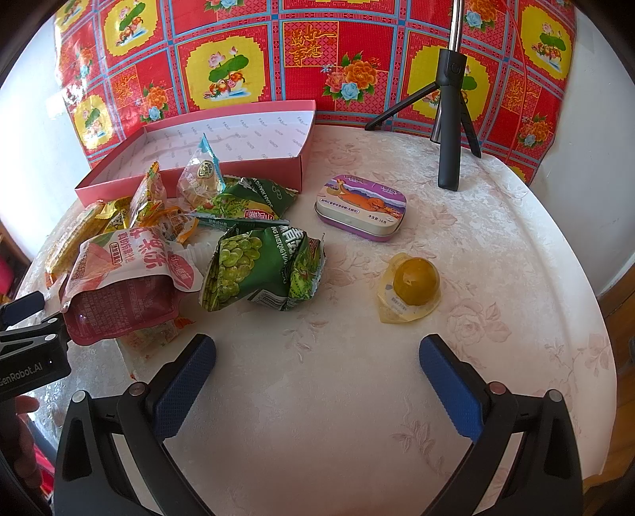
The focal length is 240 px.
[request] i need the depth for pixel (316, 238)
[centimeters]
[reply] 15.7 centimeters
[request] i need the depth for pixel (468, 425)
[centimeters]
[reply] 5.6 centimeters
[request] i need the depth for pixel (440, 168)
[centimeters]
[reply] 19.7 centimeters
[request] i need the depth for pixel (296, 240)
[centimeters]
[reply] 11.7 centimeters
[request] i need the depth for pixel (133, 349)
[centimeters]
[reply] 9.9 centimeters
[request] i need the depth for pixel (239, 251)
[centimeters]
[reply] 10.7 centimeters
